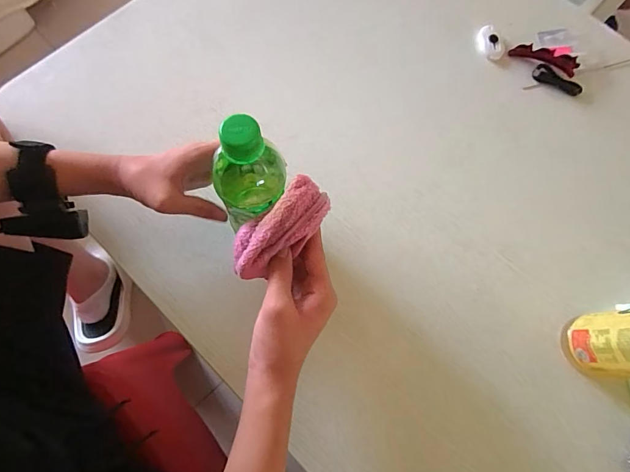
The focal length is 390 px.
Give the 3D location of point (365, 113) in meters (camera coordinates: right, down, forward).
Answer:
(0.069, -0.170, 0.536)

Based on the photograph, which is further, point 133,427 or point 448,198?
point 448,198

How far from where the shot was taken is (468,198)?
1.681 feet

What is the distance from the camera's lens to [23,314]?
40.7cm

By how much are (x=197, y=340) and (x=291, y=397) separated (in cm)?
17.1

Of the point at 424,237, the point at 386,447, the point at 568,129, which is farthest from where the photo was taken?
the point at 568,129

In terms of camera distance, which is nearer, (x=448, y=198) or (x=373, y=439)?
(x=373, y=439)

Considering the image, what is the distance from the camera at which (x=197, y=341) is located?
0.444 meters

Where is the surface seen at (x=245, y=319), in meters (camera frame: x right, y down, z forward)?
(-0.080, 0.096, 0.447)

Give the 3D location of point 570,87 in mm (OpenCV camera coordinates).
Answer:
(362, -211, 555)

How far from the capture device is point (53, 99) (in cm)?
52.2

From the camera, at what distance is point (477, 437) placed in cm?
42.1

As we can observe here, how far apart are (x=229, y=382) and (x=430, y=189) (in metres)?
0.340

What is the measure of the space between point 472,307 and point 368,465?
21.2 centimetres

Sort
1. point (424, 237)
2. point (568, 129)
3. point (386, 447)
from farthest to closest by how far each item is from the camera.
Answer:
point (568, 129) > point (424, 237) > point (386, 447)

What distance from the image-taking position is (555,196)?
0.521 m

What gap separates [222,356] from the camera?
1.431 ft

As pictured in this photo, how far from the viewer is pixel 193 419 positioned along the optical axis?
1.882 feet

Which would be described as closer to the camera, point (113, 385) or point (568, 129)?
point (113, 385)

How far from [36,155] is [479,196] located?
50.0 centimetres

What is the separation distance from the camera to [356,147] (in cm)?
52.0

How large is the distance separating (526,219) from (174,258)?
44.9cm

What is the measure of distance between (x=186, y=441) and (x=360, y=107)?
0.504 m
